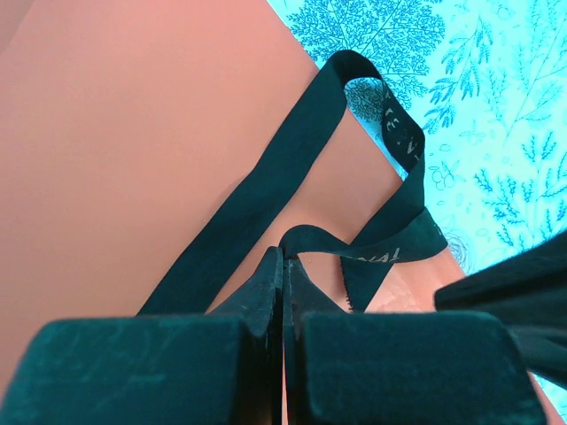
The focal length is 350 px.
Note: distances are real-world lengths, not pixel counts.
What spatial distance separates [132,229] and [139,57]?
0.273 ft

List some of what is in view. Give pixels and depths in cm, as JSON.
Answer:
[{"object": "ribbon", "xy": [292, 150], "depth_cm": 17.8}, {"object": "paper", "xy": [133, 133], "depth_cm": 16.2}]

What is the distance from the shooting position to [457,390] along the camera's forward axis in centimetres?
3.7

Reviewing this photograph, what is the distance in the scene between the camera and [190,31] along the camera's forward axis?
175 mm

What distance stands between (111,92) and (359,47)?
0.520 ft

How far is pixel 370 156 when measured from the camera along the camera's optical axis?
191mm

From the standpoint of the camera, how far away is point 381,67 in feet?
0.762

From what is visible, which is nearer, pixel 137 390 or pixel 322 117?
pixel 137 390

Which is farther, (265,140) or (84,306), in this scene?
(265,140)

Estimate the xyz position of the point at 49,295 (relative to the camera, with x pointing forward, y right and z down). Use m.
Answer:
(0.146, -0.098, 0.035)

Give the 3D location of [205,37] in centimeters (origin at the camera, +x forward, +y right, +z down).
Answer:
(17.6, -3.8, -9.0)

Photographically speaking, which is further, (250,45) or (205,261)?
(250,45)

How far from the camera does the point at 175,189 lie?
0.536 feet

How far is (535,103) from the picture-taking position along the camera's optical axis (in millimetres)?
258

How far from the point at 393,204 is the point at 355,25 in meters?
0.131

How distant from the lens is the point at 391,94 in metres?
0.227

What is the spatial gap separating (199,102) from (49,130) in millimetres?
68

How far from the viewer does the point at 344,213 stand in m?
0.181
